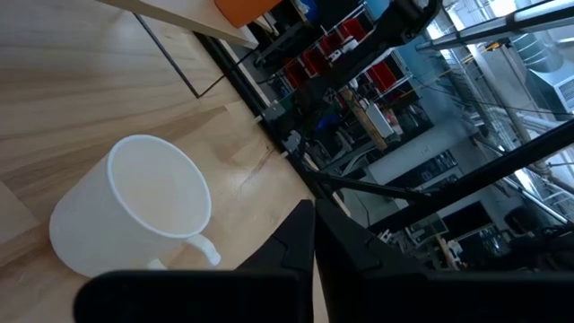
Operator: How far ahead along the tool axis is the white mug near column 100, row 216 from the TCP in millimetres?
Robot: 62 mm
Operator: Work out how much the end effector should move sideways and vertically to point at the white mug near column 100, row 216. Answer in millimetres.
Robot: Left 129 mm; down 38 mm
